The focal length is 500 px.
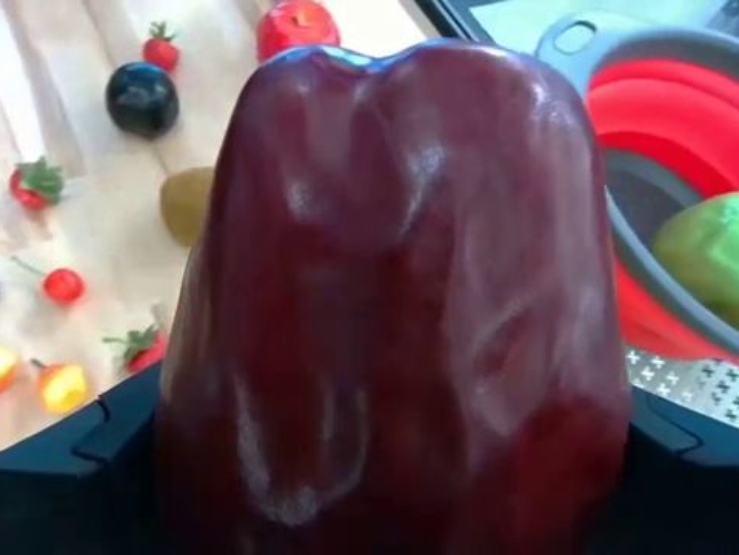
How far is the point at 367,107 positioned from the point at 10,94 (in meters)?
0.46

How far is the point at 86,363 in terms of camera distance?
0.33 m

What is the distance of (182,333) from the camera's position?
0.07 m

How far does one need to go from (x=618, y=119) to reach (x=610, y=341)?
0.29 metres

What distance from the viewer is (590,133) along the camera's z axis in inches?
2.85

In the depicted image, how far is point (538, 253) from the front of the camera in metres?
0.07

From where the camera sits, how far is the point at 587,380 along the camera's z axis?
6.5 cm

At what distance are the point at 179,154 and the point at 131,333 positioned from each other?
0.16 meters

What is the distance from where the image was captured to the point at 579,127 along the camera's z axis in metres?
0.07

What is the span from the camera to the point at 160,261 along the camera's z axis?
0.37m

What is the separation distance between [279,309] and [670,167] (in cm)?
35.8

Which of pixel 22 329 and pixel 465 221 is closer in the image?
pixel 465 221

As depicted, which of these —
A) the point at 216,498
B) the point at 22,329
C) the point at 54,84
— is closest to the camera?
the point at 216,498

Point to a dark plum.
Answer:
[140, 94]

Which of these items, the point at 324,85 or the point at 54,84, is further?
the point at 54,84

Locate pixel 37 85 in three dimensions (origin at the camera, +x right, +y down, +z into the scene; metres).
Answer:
(-0.286, -0.166, 0.403)

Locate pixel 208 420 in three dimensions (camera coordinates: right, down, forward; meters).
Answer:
(-0.020, 0.018, 0.061)

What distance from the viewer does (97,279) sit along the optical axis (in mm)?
353

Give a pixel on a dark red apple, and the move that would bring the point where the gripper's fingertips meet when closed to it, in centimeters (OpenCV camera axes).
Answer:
(393, 278), offset (0.3, -1.7, -4.9)
